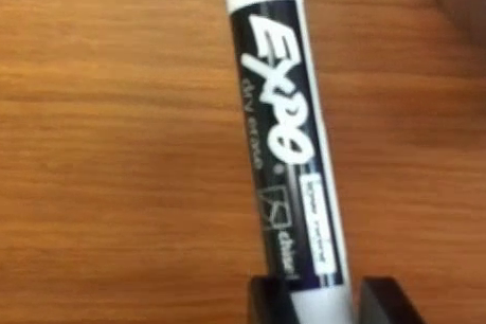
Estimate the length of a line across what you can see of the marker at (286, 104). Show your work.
Real size ≈ 1.7 cm
Edge pixels: (243, 112), (317, 100)
Apparent size = √((317 - 243)² + (112 - 100)²) = 75 px
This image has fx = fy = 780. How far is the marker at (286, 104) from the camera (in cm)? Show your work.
Depth = focal length · real size / apparent size = 780 · 1.7 / 75 = 17.7 cm
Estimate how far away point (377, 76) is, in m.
0.238
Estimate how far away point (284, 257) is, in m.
0.174
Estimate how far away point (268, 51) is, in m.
0.171
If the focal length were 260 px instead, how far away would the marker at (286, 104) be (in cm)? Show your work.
Depth = focal length · real size / apparent size = 260 · 1.7 / 75 = 5.9 cm
